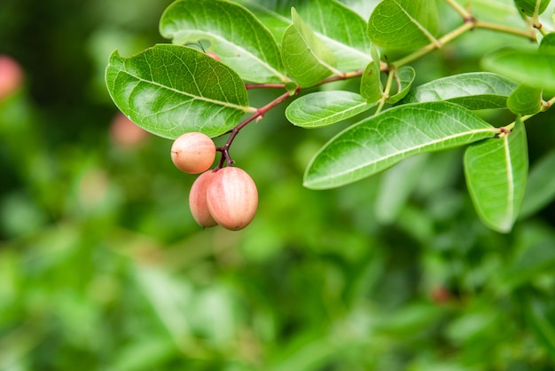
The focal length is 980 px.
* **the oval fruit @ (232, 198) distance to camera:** 29.5 cm
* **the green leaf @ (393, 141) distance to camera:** 28.3 cm
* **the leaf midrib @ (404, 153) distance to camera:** 28.1 cm
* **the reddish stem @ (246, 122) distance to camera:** 29.8 cm
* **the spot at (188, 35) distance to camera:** 32.3 cm
